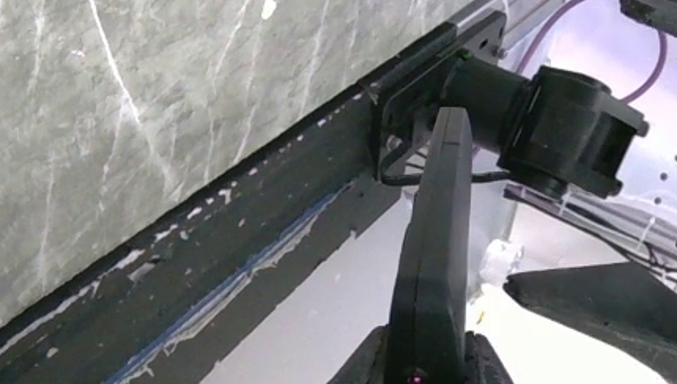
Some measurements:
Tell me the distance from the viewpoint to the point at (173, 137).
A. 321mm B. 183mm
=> A
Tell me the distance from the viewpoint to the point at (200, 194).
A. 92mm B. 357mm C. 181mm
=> B
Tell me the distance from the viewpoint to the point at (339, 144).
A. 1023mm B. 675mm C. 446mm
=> C
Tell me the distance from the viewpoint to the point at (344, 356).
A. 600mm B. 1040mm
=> A
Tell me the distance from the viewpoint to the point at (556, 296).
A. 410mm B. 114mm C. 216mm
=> C
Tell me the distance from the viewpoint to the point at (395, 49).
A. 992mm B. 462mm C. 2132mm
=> B
